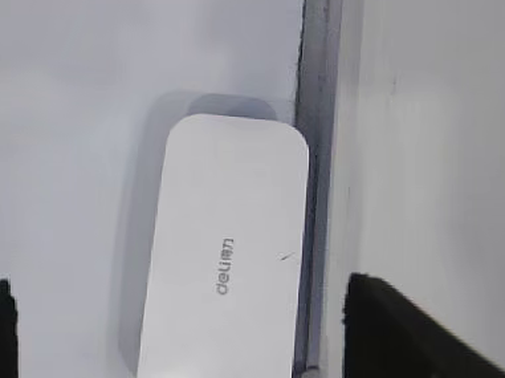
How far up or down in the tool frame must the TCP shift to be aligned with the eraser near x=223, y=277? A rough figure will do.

down: 7 cm

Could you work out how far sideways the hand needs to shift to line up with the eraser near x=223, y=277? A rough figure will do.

right: 2 cm

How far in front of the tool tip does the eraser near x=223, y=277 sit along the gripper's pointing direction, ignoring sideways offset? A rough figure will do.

12 cm

